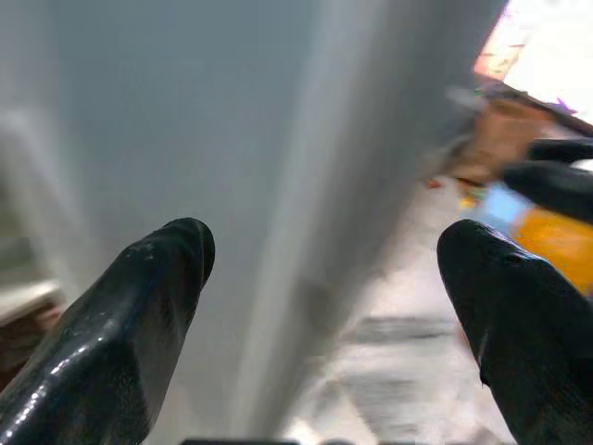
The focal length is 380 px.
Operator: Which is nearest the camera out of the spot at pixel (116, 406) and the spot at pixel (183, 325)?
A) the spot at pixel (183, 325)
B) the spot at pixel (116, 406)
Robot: B
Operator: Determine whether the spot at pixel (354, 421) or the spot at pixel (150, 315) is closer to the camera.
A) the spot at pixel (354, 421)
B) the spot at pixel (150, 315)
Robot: B
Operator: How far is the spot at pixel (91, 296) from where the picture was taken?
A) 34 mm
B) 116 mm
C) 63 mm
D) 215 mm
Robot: C
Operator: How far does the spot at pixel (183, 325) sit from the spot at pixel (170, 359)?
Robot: 9 mm.
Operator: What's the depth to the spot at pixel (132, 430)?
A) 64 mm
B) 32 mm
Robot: A
